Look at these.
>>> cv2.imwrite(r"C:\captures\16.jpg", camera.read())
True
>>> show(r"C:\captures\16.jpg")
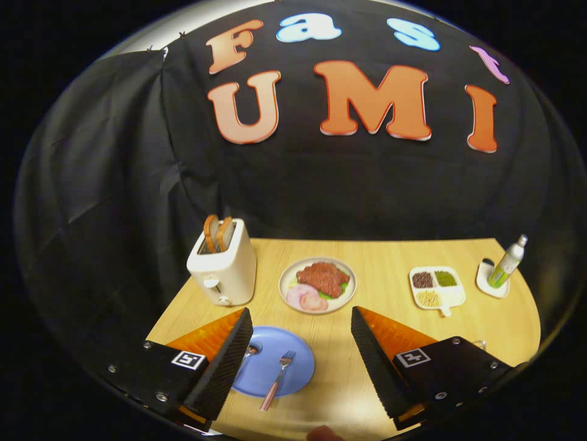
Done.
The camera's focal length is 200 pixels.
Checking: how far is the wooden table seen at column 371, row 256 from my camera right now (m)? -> Around 0.601 m.
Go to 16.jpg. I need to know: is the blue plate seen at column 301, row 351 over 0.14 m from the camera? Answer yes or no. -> yes
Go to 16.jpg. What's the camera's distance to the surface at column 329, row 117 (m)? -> That's 0.536 m.
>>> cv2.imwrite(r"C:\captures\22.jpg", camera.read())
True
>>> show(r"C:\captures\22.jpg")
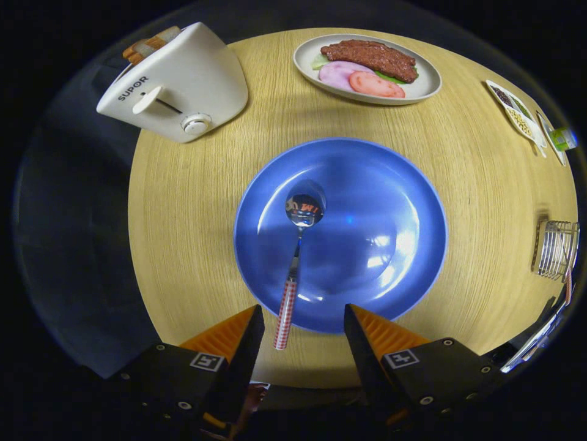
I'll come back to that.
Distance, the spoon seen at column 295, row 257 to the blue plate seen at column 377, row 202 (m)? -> Close to 0.103 m.
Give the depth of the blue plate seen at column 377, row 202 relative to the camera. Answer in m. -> 0.187 m, roughly.
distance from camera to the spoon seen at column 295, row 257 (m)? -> It's roughly 0.195 m from the lens.
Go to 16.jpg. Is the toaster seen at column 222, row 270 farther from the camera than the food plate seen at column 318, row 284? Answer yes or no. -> no
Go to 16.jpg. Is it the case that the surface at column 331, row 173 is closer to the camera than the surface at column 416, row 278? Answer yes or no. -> no
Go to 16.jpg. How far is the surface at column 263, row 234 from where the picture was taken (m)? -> 0.900 m from the camera.
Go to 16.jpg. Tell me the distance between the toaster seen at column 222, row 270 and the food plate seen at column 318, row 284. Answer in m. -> Looks like 0.246 m.
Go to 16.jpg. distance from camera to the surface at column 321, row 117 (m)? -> 0.544 m from the camera.
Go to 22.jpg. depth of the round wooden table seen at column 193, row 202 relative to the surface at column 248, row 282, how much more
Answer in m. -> Approximately 0.049 m.
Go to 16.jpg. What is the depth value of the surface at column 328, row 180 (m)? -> The camera is 0.661 m from the surface at column 328, row 180.
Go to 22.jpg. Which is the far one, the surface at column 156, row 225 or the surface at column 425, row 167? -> The surface at column 156, row 225 is further away.
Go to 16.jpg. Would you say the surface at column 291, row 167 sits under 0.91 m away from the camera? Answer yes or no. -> yes
